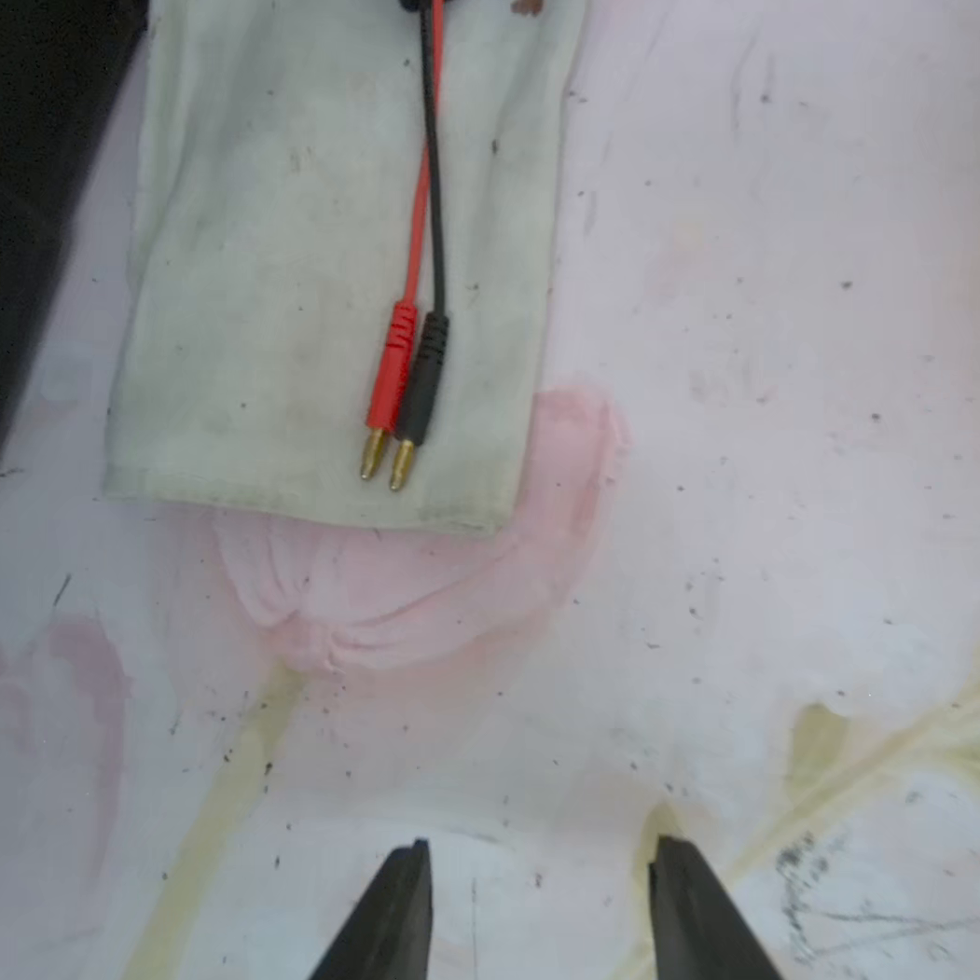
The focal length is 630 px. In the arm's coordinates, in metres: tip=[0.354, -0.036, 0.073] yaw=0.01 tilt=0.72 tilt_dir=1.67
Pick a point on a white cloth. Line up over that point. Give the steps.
White cloth: at (284, 101)
Spot straight below the gripper: (562, 813)
Error right in the image ≈ -0.070 m
Error up in the image ≈ 0.170 m
Image right, in the arm's axes = (cos(yaw), sin(yaw)) = (cos(0.01), sin(0.01)) = (1.000, 0.010)
Image up, in the arm's axes = (-sin(yaw), cos(yaw)) = (-0.010, 1.000)
Move = error right × image right + error up × image up = -0.070 × (1.000, 0.010) + 0.170 × (-0.010, 1.000) = (-0.072, 0.169) m
New position = tip + move = (0.354, -0.036) + (-0.072, 0.169) = (0.282, 0.133) m
Distance to move = √((-0.072)² + 0.169²) = 0.184 m
Lined up before the move (within 0.02 m)? 0.184 ≥ 0.02, so no
